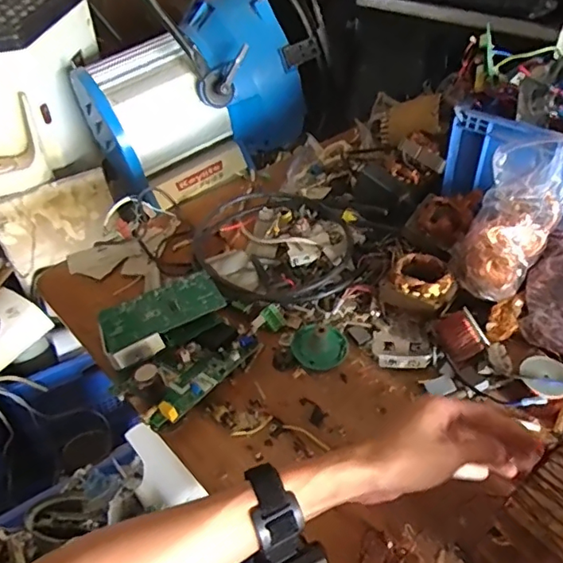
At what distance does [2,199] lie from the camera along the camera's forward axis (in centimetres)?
111.4

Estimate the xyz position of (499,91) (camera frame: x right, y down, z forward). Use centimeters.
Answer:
(30.8, -26.9, 75.1)

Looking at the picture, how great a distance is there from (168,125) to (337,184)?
0.457m

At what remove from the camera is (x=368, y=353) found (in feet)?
2.105

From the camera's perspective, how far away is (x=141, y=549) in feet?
1.171

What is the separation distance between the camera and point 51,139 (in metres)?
1.174

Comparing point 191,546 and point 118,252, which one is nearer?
point 191,546

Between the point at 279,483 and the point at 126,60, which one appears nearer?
the point at 279,483

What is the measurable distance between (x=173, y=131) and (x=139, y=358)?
676 millimetres

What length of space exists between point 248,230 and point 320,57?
1.679 feet

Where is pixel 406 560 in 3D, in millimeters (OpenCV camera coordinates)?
(109, 241, 461)

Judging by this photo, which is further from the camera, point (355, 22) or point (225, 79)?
point (355, 22)

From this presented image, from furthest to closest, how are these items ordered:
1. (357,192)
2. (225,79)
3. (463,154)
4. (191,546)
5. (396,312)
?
(225,79) → (357,192) → (463,154) → (396,312) → (191,546)

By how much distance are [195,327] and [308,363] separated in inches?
5.65

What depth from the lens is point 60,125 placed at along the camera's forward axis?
1179 mm

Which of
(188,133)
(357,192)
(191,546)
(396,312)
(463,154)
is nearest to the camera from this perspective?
(191,546)

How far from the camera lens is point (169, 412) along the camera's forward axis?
555 mm

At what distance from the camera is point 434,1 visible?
1.156m

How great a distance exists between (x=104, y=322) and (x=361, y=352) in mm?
315

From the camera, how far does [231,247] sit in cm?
82.4

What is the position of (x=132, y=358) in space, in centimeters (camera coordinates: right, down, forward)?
(-17.5, 9.0, 62.5)

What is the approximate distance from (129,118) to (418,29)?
0.928 metres

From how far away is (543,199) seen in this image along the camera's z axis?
0.629m
